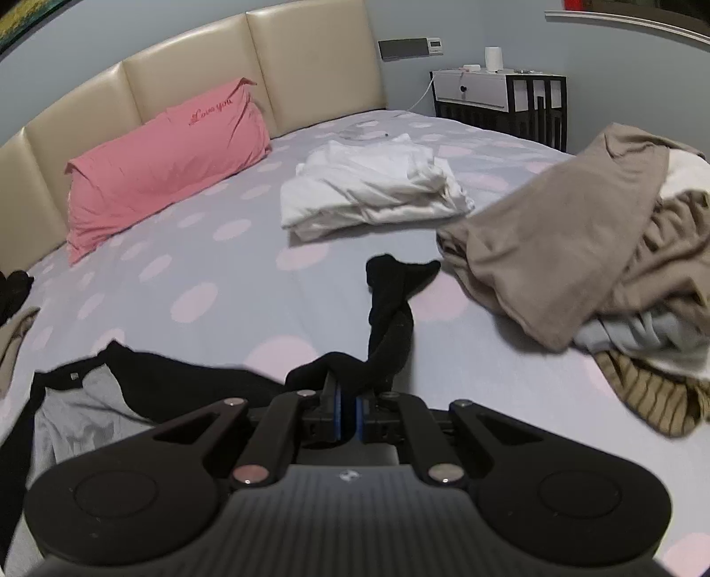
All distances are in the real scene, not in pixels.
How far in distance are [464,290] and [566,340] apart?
0.109 metres

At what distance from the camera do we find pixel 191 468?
2.09 inches

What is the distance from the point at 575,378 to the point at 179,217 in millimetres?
773

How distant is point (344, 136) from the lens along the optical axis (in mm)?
868

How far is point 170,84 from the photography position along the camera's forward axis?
83.6cm

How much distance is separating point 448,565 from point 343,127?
113.3 cm

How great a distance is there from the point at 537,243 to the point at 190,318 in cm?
35.8

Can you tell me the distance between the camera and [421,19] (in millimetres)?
1083

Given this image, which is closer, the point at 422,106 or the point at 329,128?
the point at 329,128

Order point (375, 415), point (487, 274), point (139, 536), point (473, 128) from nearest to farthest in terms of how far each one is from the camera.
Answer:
point (139, 536) < point (375, 415) < point (487, 274) < point (473, 128)

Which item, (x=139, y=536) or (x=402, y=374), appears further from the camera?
(x=402, y=374)

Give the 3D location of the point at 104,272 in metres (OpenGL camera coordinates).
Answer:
(-0.516, 0.055, -0.556)

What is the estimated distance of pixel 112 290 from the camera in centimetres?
47.5

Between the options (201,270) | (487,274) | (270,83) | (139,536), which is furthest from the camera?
(270,83)

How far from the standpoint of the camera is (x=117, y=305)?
428 mm

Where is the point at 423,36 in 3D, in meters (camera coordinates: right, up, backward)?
(0.328, 1.194, -1.136)

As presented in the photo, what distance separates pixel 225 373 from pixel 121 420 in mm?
138

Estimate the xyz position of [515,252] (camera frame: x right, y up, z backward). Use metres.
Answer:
(0.130, 0.037, -0.238)

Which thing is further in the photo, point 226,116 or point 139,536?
point 226,116

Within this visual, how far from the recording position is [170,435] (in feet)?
0.221

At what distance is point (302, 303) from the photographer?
0.329 meters

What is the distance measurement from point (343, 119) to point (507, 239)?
1.061 metres

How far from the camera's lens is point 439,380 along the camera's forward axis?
22.4cm
